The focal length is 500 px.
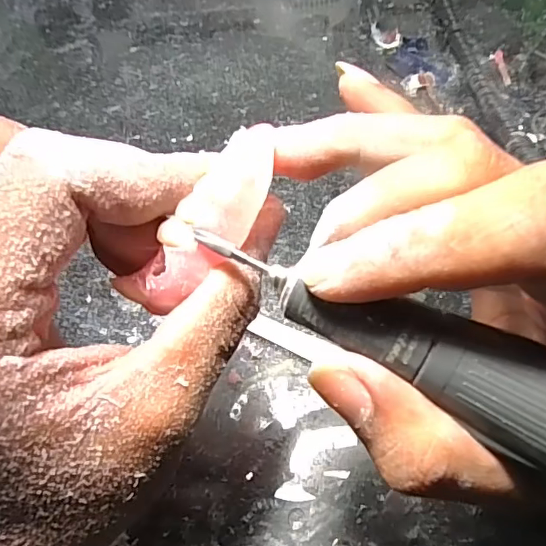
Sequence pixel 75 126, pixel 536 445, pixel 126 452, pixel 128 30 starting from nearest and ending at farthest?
1. pixel 536 445
2. pixel 126 452
3. pixel 75 126
4. pixel 128 30

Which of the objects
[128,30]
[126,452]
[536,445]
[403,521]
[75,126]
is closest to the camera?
[536,445]

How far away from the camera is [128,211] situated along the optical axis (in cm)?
11.8

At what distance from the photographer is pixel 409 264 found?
3.67 inches

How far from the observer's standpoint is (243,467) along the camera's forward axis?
22.0 centimetres

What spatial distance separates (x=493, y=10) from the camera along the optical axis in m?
0.392

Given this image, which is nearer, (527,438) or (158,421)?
(527,438)

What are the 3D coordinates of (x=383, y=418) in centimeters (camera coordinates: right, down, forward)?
(2.4, 3.2, 10.5)

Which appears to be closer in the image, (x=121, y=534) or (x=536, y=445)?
(x=536, y=445)

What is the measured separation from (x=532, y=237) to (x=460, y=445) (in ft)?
0.155

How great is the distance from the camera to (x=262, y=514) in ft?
0.688

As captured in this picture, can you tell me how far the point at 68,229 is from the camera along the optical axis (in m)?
0.109

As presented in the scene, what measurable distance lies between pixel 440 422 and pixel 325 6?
1.266 ft

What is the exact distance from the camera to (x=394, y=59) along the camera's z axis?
364 millimetres

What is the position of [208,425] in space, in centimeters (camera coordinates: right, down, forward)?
(-3.0, 7.2, 23.2)

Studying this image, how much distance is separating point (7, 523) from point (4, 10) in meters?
0.414

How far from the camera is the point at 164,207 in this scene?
0.124 metres

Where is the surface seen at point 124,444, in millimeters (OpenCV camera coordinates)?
(-36, 42, 122)

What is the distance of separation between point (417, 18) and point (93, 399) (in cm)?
38.1

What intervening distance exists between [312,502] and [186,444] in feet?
0.207

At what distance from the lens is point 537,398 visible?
0.318ft

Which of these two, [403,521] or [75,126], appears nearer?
[403,521]

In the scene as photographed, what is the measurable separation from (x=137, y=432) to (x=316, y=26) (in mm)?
356
